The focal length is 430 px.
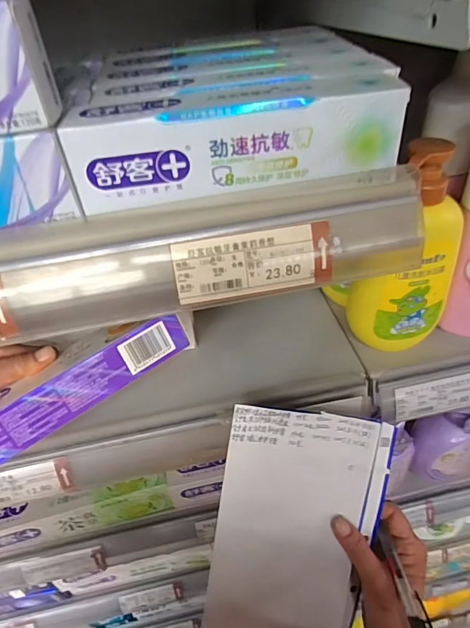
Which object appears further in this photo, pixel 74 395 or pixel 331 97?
pixel 74 395

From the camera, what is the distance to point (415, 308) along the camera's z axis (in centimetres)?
37.5

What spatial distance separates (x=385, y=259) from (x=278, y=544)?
0.923 ft

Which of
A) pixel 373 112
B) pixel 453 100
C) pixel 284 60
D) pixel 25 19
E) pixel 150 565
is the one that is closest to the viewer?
pixel 25 19

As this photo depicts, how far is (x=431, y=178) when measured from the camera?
32.1 cm

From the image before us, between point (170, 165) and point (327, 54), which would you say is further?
point (327, 54)

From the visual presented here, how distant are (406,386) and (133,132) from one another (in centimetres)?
32.5

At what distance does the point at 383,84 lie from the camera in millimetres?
232

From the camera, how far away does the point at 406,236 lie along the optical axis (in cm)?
25.7

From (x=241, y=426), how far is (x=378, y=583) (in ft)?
0.57

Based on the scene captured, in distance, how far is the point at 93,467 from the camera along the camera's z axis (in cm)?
37.7

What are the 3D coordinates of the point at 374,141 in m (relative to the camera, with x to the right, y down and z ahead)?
(0.079, -0.097, 0.241)

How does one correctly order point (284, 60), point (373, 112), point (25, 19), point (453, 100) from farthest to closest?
point (453, 100), point (284, 60), point (373, 112), point (25, 19)

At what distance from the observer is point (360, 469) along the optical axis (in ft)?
1.23

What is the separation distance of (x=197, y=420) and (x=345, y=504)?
0.15 m

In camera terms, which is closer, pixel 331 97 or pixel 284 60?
pixel 331 97

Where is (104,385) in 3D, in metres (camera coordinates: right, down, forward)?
(-0.099, 0.054, 0.325)

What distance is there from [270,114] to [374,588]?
37.6 cm

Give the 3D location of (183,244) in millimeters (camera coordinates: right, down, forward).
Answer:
(-29, -40, 243)

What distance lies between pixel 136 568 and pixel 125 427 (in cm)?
35.4

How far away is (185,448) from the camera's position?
38.5cm

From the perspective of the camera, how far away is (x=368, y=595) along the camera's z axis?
36.3 cm

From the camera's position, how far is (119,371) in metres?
0.33
